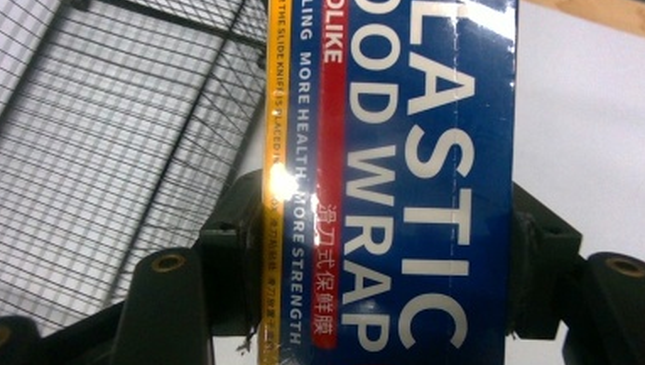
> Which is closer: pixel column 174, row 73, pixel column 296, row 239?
pixel column 296, row 239
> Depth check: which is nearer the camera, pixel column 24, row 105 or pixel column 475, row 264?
pixel column 475, row 264
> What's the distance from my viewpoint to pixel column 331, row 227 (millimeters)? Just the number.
66
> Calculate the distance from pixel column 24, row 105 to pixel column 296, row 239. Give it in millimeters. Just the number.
357
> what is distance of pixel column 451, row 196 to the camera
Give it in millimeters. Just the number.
64
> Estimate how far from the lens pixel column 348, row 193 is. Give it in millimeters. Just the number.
66
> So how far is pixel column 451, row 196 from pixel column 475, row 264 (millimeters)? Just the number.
13
